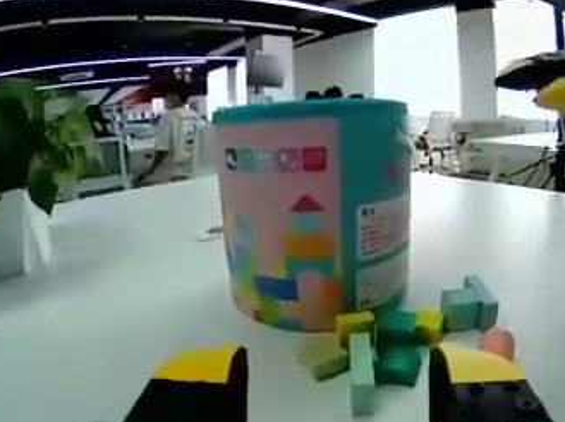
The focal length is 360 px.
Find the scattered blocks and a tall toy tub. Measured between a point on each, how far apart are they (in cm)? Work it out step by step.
Scattered blocks: at (400, 342), depth ≈ 26.3 cm
Tall toy tub: at (315, 213), depth ≈ 29.1 cm
Offset across the image ≈ 12.1 cm
Depth offset = 29.1 - 26.3 = 2.8 cm
Distance = √(offset across the image² + depth offset²) = √(12.1² + 2.8²) = 12.4 cm
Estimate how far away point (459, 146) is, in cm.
447.8
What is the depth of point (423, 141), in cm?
455.7
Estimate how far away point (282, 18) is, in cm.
570.6
